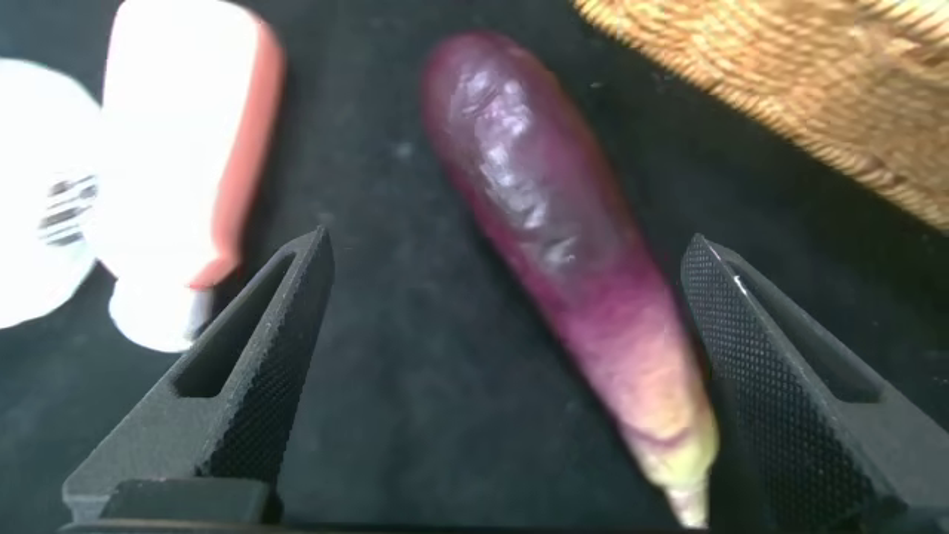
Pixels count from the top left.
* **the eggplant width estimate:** 3 cm
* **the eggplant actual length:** 15 cm
